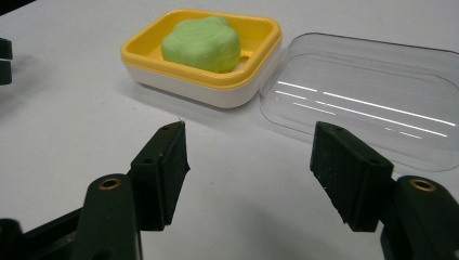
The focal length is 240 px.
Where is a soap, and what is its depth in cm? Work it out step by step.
Pixel: (201, 46)
Opposite edges: (161, 43), (239, 43)
Apparent size = 239 − 161 = 78 px
Real size ≈ 6.3 cm
Distance = focal length × real size / apparent size = 240 × 6.3 / 78 = 19.4 cm
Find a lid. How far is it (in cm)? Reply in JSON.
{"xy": [371, 87], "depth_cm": 18.5}
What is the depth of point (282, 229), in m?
0.129
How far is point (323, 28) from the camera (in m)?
0.250
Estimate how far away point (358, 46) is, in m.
0.220
